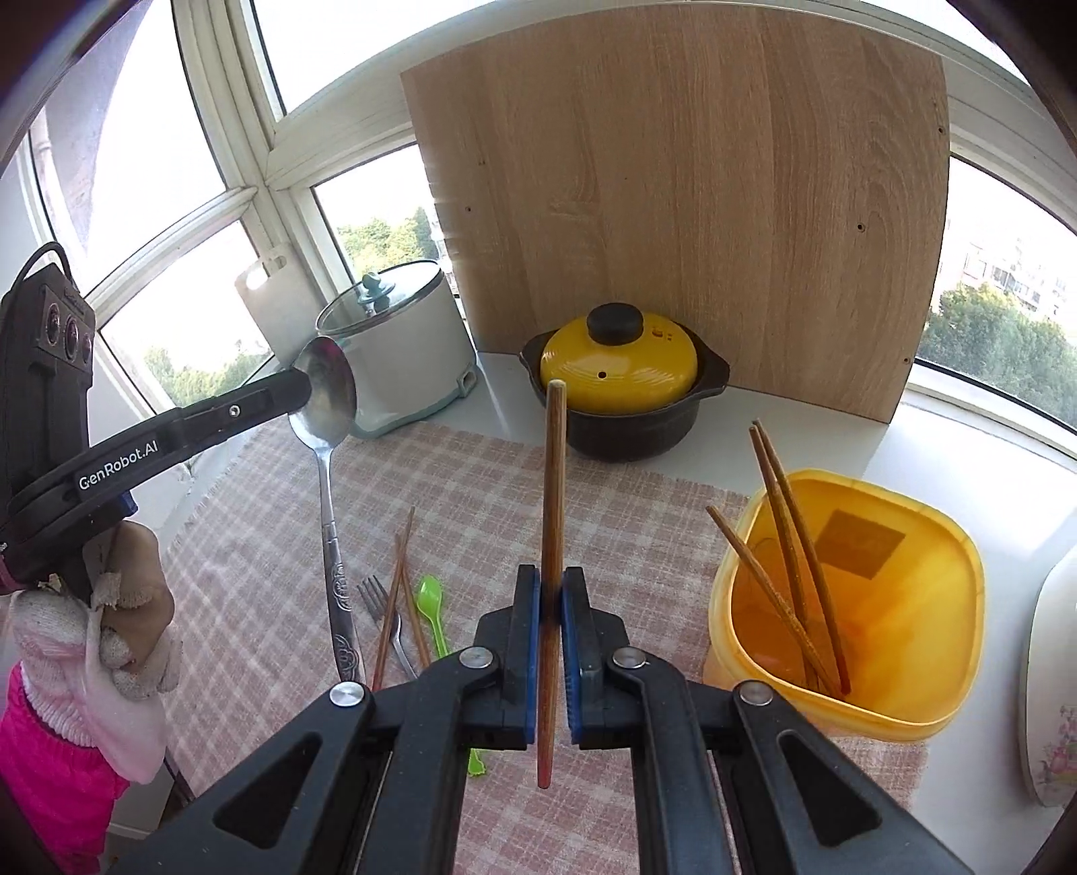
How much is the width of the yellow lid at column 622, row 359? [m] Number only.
0.141
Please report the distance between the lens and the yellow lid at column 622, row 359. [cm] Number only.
33.1
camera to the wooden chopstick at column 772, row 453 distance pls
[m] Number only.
0.165
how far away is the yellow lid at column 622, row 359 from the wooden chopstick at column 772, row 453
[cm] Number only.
18.9
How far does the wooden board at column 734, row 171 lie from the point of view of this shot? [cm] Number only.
26.4
